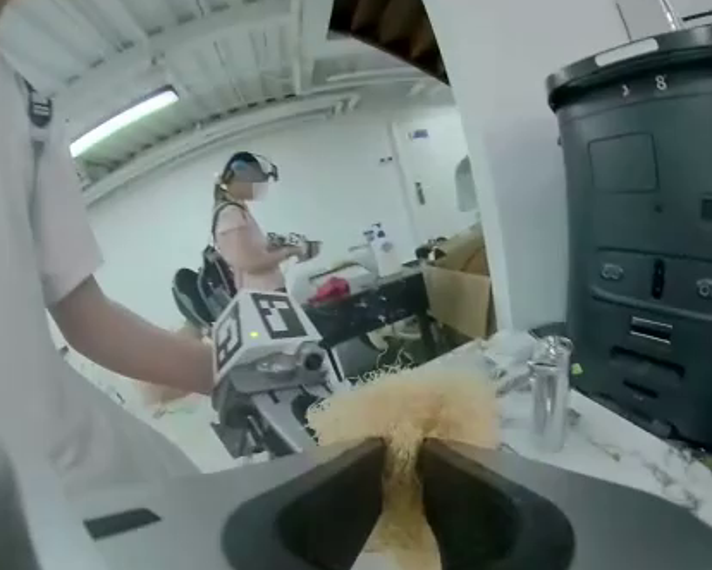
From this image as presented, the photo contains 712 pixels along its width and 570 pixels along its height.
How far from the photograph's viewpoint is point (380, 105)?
313.7cm

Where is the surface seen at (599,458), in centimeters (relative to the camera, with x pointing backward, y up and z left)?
(-17.9, -20.0, -27.6)

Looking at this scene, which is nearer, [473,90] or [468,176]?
[473,90]

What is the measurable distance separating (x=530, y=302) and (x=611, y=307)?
0.32 m

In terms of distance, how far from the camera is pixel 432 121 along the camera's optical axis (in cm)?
326.5

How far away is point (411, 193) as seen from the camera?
11.328ft

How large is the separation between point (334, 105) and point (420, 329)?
3.06 metres

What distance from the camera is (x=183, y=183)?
9.458 ft

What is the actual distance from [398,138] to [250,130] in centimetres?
184.5

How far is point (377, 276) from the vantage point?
1.01m

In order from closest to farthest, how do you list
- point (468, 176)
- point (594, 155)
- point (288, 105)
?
point (594, 155) < point (468, 176) < point (288, 105)

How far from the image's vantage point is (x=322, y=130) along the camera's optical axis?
3.10 metres

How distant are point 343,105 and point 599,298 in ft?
11.18

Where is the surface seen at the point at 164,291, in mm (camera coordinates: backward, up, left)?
(-3022, -37, 2427)

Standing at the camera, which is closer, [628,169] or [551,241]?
[628,169]

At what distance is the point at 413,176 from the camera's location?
11.199 ft

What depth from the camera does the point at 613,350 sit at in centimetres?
46.0

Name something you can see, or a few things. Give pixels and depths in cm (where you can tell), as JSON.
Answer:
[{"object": "scrubber", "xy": [408, 415], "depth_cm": 10.6}, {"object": "black appliance", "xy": [685, 229]}]
